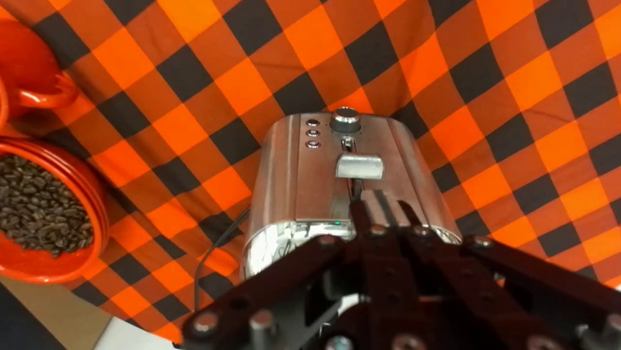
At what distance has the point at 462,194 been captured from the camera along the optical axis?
398mm

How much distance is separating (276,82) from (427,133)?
6.31 inches

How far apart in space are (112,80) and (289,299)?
330 millimetres

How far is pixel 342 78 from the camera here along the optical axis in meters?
0.339

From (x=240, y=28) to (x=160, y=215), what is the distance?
22.1 centimetres

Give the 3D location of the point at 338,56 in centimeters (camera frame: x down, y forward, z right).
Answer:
(-11.0, 32.9, 2.6)

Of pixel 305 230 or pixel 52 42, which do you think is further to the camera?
pixel 52 42

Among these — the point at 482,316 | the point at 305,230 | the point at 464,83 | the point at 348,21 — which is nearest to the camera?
the point at 482,316

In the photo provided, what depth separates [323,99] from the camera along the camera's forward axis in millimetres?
349

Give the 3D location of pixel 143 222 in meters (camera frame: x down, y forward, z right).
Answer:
(0.055, 0.421, -0.197)

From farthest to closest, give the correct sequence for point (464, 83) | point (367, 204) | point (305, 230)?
1. point (464, 83)
2. point (305, 230)
3. point (367, 204)

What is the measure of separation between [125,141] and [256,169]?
137 mm

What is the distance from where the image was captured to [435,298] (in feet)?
0.324

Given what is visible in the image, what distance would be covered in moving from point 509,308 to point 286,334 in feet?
0.186

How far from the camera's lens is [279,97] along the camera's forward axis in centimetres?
34.9

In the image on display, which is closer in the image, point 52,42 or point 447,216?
point 447,216

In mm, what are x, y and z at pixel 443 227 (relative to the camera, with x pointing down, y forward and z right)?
(32, 223, 83)

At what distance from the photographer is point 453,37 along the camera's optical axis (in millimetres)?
319

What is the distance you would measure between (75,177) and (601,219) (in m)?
0.560

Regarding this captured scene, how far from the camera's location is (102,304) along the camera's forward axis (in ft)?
1.595

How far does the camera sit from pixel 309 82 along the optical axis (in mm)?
342

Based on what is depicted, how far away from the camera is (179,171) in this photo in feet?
1.268

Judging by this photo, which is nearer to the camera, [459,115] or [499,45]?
[499,45]
